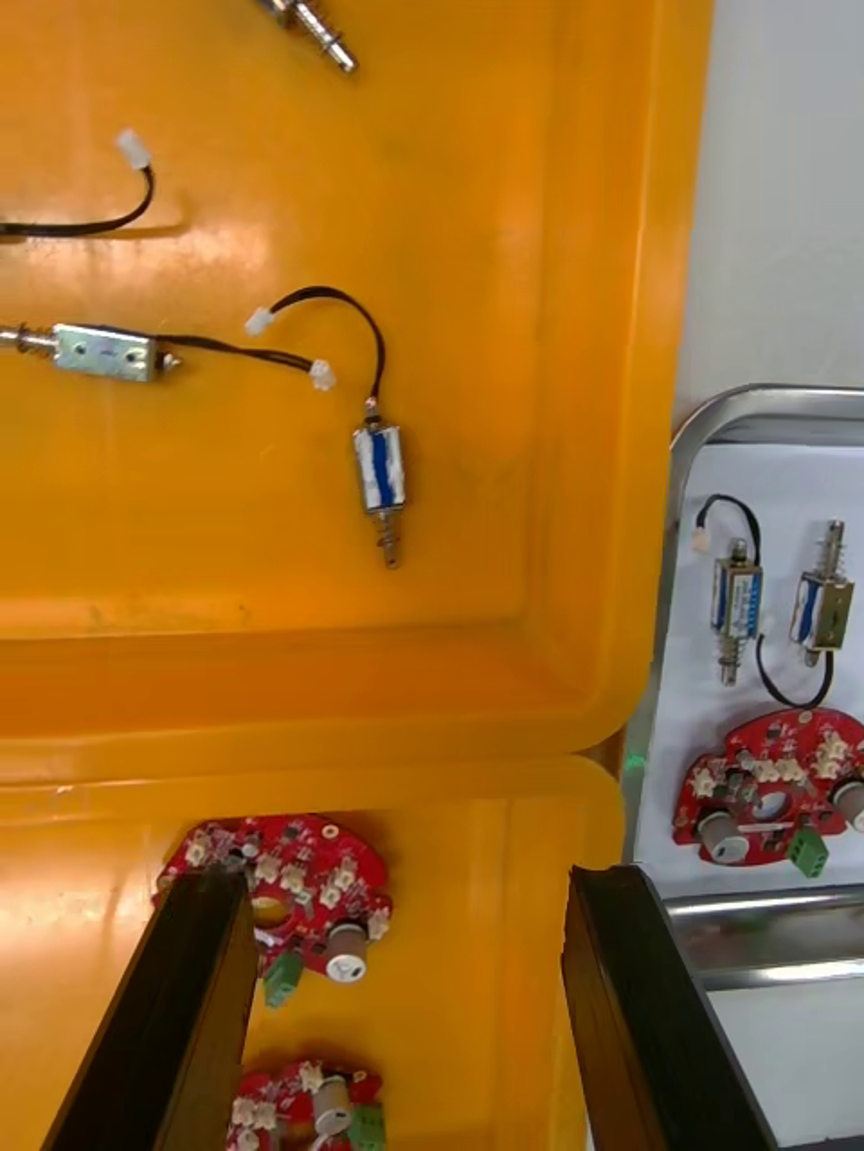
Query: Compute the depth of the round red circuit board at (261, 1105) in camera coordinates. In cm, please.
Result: 30.4 centimetres
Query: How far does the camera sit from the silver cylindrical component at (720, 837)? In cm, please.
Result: 29.8 centimetres
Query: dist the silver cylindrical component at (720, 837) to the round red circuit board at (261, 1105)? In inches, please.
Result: 9.1 inches
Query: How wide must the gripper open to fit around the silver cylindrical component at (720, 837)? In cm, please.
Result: 1.6 centimetres
